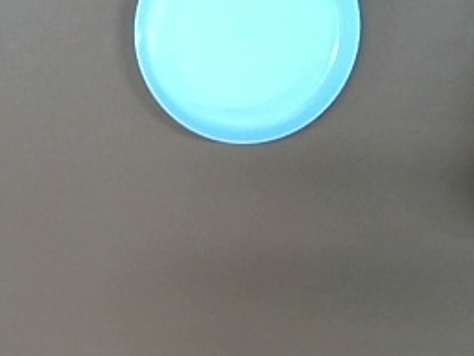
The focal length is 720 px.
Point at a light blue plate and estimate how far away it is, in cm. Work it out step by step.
Pixel: (248, 15)
Opposite edges: (135, 29), (358, 29)
Size in pixels = 358 − 135 = 223 px
Real size ≈ 18.4 cm
Depth = focal length × real size / size in pixels = 720 × 18.4 / 223 = 59.4 cm
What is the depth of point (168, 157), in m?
0.63
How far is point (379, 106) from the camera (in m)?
0.62
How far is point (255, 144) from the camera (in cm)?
62.8
